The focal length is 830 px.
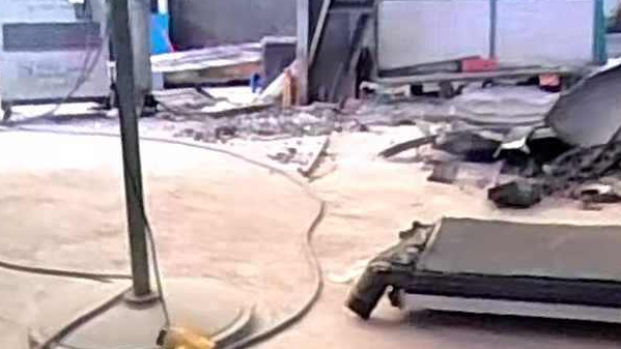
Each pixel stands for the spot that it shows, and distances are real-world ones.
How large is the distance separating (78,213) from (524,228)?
5.118 feet

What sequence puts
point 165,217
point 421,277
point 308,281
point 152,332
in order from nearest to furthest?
point 152,332, point 421,277, point 308,281, point 165,217

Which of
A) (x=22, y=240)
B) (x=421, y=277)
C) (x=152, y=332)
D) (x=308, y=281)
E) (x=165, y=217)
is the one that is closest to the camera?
(x=152, y=332)

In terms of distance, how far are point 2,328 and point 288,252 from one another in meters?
0.844

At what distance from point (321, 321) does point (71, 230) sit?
1177mm

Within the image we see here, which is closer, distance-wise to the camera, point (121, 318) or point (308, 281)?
point (121, 318)

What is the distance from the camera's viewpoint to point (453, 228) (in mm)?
2025

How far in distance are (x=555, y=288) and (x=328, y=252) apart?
0.844 meters

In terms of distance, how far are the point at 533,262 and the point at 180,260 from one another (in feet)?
3.021

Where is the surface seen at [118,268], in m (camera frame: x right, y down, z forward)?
(-0.525, 0.258, 2.260)

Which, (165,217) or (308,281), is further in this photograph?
(165,217)

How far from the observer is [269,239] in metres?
2.505

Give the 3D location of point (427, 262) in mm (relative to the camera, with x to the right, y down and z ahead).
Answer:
(246, 185, 1752)

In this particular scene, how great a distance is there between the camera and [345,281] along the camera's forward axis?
2.021 metres

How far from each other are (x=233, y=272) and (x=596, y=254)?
87.5 centimetres

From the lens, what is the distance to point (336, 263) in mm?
2220

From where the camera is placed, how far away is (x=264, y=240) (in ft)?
8.204

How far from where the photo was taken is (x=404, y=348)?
5.270 feet

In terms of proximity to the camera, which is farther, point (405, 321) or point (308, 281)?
point (308, 281)

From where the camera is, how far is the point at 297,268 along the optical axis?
2180 millimetres

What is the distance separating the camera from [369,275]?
1.755 metres

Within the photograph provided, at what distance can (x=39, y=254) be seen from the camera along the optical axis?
2384 millimetres

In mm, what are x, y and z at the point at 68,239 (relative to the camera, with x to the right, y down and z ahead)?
(-744, 200, 2536)
